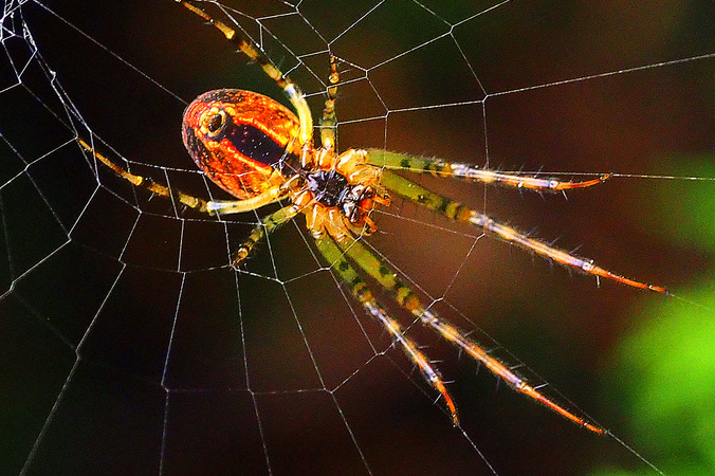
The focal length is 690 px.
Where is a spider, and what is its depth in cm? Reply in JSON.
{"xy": [341, 199], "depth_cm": 2.3}
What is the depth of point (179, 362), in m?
0.029
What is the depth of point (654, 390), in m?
0.024
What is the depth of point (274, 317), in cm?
2.9
